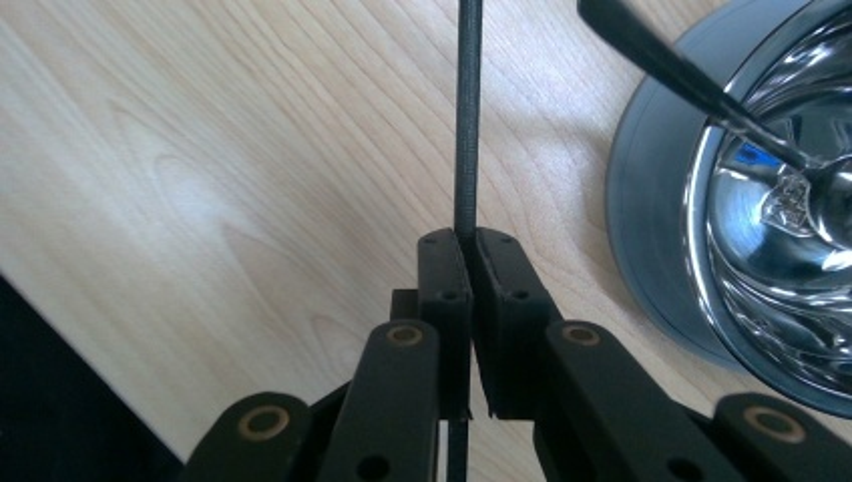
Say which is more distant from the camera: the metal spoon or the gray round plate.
the gray round plate
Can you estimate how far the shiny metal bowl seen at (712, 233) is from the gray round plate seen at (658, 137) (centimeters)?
around 4.4 cm
